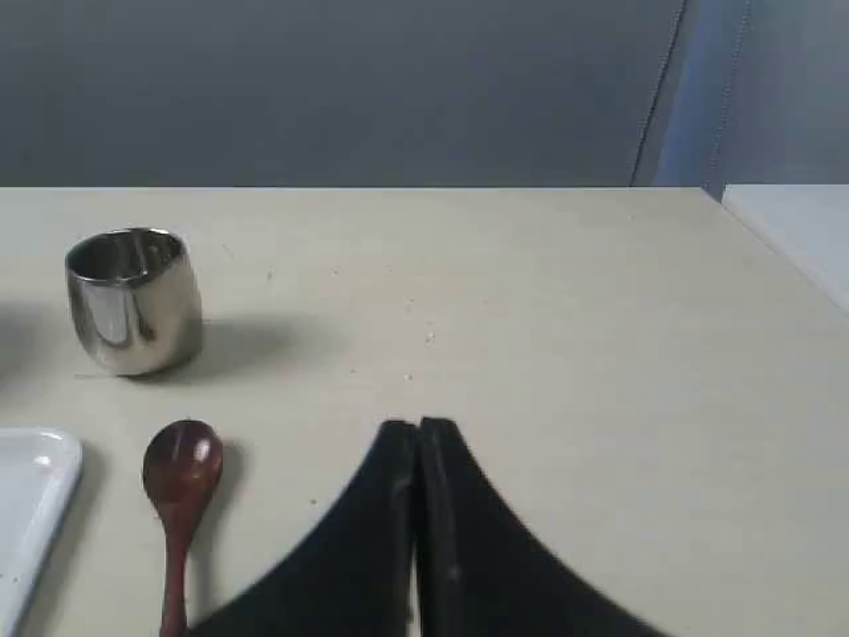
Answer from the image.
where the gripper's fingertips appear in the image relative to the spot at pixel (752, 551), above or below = above
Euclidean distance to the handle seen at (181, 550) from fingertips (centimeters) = 22.9
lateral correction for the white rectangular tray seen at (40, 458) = left
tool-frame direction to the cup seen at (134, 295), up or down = down
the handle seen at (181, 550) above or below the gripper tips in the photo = below
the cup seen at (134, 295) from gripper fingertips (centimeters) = 30.3
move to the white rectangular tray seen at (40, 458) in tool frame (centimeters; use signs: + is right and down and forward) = (-20.0, 13.4, 19.8)
